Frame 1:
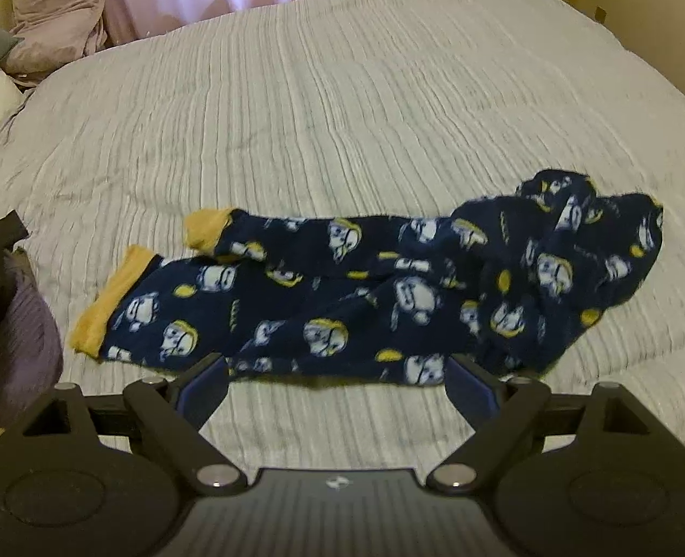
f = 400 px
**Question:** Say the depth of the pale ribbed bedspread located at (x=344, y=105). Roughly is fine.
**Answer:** Around 72 centimetres.

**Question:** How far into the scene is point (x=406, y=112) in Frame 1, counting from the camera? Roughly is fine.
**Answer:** I'd say 70 centimetres.

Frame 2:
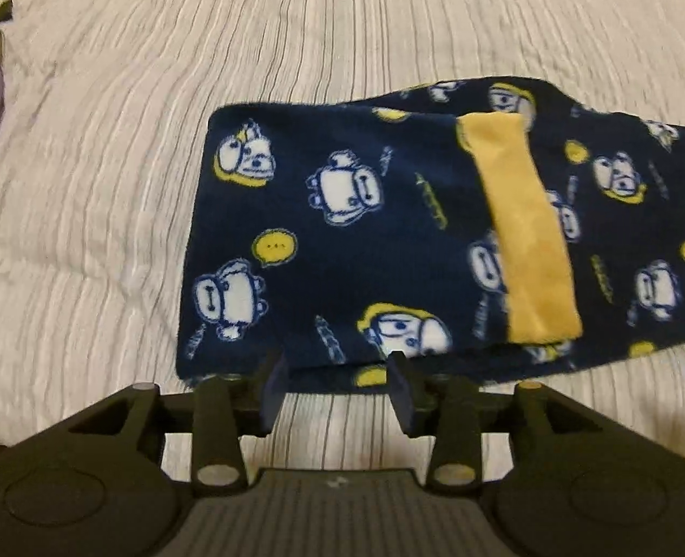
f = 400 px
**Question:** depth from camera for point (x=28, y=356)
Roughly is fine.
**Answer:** I'd estimate 29 centimetres.

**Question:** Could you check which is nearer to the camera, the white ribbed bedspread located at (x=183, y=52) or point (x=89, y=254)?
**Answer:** Point (x=89, y=254) is closer.

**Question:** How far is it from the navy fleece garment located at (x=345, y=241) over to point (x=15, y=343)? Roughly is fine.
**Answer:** Around 32 centimetres.

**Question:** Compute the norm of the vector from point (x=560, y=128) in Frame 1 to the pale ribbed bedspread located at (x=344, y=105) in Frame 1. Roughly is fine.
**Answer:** Around 39 centimetres, point to point.

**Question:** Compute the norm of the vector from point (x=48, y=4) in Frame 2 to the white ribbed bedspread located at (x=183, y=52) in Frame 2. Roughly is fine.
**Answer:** Straight line: 39 centimetres.

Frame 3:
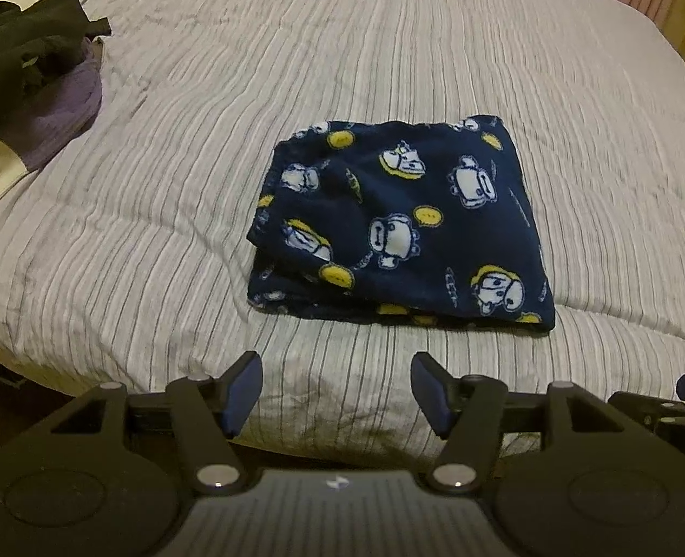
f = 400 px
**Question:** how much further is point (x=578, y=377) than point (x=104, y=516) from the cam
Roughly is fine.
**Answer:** Just about 32 centimetres.

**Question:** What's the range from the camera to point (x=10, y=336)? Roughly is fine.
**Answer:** It's about 42 centimetres away.

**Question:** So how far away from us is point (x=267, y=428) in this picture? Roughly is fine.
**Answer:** Depth: 39 centimetres.

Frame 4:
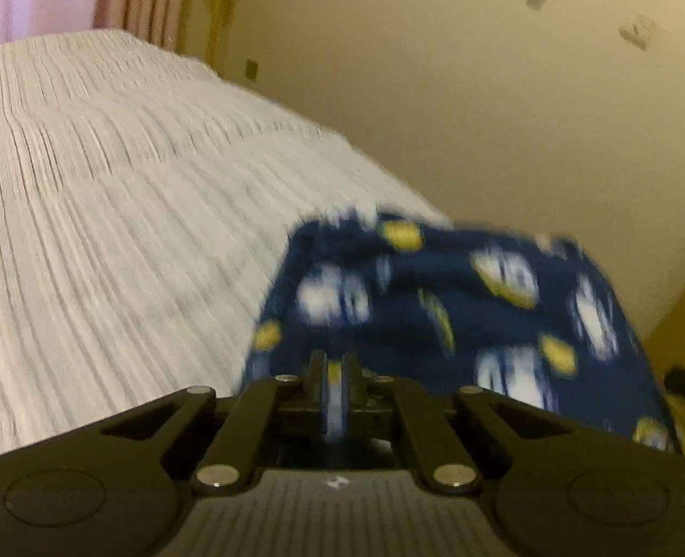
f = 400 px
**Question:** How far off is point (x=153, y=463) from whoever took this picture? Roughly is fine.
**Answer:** The depth is 6 centimetres.

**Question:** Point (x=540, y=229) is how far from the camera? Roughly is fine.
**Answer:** Depth: 105 centimetres.

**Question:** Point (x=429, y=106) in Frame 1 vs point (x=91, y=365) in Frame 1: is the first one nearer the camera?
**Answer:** No.

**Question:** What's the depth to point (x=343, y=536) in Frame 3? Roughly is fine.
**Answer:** 5 centimetres.

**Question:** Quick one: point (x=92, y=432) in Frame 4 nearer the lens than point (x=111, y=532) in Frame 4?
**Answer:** No.

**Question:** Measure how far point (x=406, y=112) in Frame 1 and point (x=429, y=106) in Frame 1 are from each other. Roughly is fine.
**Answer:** My estimate is 5 centimetres.

